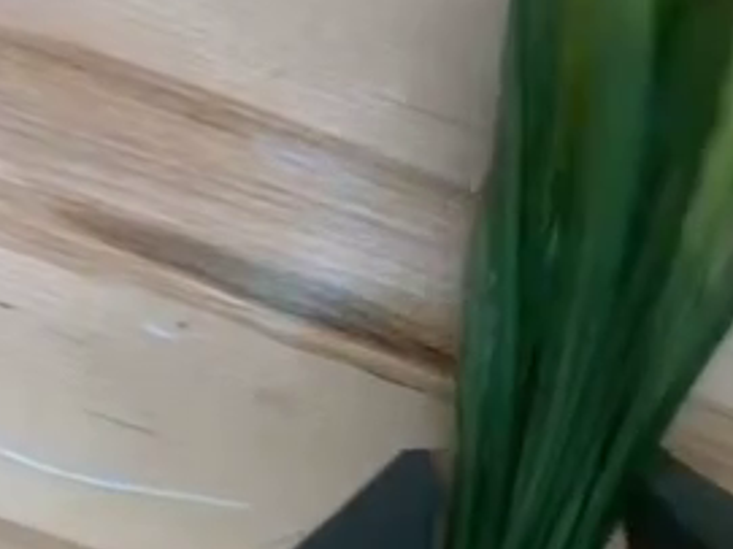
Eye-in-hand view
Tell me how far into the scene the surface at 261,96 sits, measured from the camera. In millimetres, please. 106
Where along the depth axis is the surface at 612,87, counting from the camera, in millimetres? 95
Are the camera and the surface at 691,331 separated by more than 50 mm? Yes
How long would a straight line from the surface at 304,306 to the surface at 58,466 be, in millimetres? 38
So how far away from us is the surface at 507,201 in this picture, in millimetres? 100
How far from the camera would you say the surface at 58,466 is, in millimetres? 115
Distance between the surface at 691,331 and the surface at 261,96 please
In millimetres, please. 56
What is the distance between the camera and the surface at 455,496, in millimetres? 103
